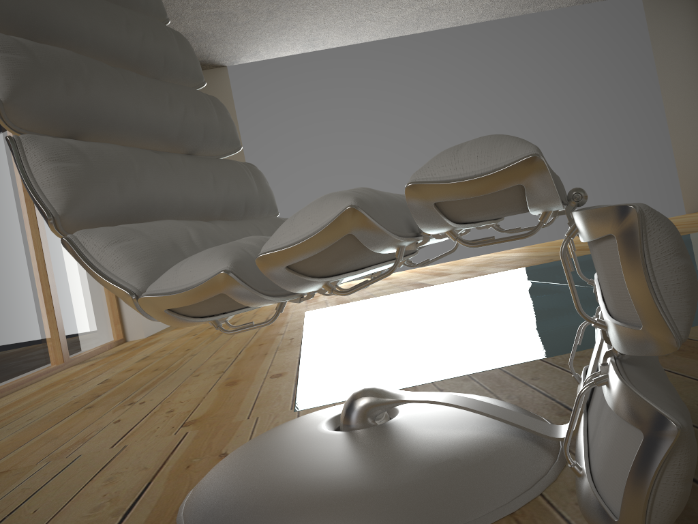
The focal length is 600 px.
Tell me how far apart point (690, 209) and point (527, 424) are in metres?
6.78

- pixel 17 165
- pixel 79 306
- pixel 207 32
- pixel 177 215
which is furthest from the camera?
pixel 207 32

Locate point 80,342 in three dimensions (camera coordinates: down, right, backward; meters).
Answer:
(0.55, -1.51, -3.40)

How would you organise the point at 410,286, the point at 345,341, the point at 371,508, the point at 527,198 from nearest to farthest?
1. the point at 527,198
2. the point at 371,508
3. the point at 345,341
4. the point at 410,286

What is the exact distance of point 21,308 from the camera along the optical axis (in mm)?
2805

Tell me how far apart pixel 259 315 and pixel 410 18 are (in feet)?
11.4

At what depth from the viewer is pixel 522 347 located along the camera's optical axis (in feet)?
4.75

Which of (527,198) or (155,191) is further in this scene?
(155,191)

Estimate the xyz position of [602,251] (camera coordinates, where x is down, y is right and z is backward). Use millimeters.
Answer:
(7, 221, -525)

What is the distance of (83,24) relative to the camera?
933 millimetres

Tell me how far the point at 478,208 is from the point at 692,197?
7.04 meters

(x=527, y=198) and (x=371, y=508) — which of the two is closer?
(x=527, y=198)

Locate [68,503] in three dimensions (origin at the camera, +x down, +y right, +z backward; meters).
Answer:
(0.41, -0.44, -0.96)

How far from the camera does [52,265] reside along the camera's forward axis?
323 centimetres

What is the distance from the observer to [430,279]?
4348 mm

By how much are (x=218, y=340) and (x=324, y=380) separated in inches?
62.6

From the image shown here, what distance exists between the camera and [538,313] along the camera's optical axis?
1900 millimetres

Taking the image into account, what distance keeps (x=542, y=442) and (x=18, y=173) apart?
3.03 meters

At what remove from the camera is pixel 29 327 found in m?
2.85

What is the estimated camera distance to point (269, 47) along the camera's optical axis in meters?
5.99

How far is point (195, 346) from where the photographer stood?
2.92m

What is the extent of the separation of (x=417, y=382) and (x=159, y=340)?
2760mm

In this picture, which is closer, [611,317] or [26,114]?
[611,317]
